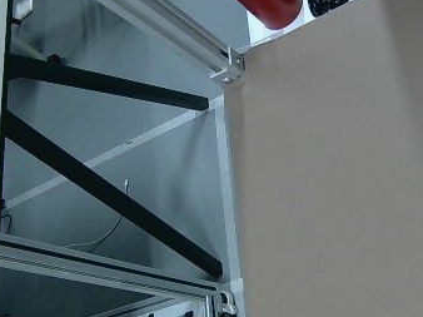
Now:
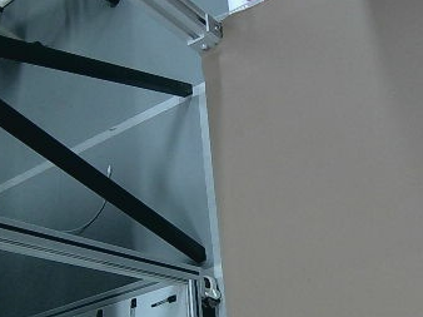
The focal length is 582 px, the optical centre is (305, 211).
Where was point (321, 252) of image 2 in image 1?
[345, 292]
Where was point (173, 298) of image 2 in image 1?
[190, 314]
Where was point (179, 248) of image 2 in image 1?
[195, 262]
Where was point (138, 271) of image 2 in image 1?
[155, 288]
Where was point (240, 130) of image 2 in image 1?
[263, 164]
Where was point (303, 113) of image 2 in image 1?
[327, 148]
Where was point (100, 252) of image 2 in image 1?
[119, 271]
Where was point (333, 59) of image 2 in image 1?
[357, 94]
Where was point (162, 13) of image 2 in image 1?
[184, 48]
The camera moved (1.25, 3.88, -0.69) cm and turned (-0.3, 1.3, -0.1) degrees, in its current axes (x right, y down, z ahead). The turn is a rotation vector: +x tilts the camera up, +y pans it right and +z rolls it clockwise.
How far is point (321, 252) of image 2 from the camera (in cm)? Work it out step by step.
Match in image 1: (345, 292)
Lens distortion: small
Without the rotation = (345, 292) rotated by (0.3, -1.3, 0.1) degrees = (332, 289)
Parallax in y = 289 − 252 = 37 px
Pixels from centre = 289 − 211 = 78 px
Depth = (focal length × move down − pixels from centre × move ahead) ÷ parallax = (582 × 3.88 − 78 × (-0.69)) ÷ 37 = (2258.16 − (-53.82)) ÷ 37 = 2311.98 ÷ 37 = 62.5 cm
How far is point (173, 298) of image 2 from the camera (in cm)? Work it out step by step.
Match in image 1: (190, 314)
Lens distortion: small
Without the rotation = (190, 314) rotated by (0.3, -1.3, 0.1) degrees = (176, 311)
Parallax in y = 311 − 298 = 13 px
Pixels from centre = 311 − 211 = 100 px
Depth = (focal length × move down − pixels from centre × move ahead) ÷ parallax = (582 × 3.88 − 100 × (-0.69)) ÷ 13 = (2258.16 − (-69)) ÷ 13 = 2327.16 ÷ 13 = 179.0 cm
